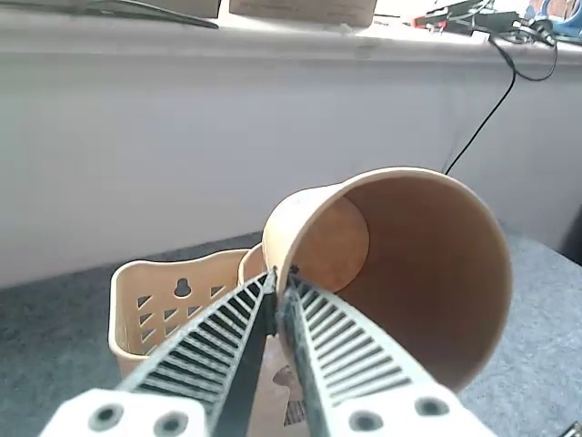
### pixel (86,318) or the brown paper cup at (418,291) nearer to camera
The brown paper cup at (418,291), by the look of it.

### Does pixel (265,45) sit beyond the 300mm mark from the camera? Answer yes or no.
Yes.

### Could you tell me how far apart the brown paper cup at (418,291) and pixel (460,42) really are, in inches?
That's roughly 21.0in.

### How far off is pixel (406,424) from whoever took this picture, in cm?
Approximately 7.1cm.

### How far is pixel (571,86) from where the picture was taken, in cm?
It's roughly 78.7cm from the lens.

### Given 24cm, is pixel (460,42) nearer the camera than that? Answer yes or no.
No.

